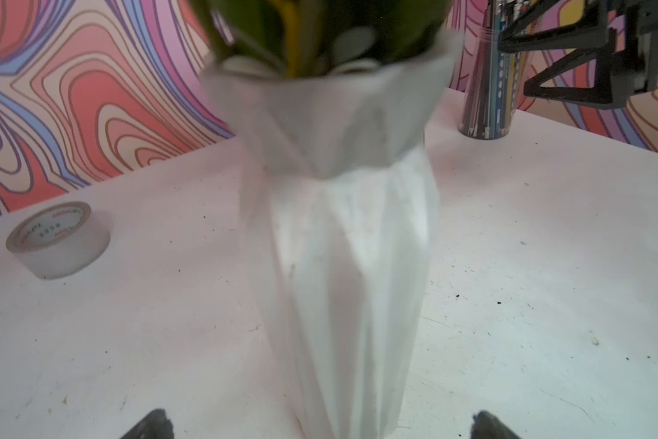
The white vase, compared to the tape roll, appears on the right side in the image.
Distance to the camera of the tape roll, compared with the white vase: farther.
